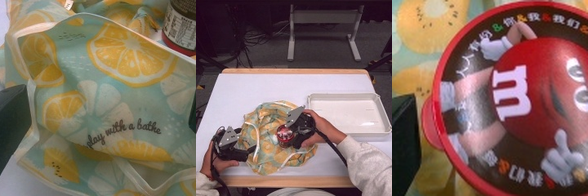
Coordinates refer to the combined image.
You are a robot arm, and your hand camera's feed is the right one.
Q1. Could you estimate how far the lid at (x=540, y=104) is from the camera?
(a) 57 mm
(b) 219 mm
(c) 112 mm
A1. c

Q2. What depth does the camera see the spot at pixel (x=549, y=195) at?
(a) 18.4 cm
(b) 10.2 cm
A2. b

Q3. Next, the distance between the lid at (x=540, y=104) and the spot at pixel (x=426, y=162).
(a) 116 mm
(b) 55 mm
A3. b

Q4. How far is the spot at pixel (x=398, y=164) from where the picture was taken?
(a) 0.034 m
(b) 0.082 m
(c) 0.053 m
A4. b

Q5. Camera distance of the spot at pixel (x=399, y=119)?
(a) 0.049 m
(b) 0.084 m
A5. b

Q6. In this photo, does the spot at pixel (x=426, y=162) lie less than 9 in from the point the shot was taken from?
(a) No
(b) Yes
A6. b

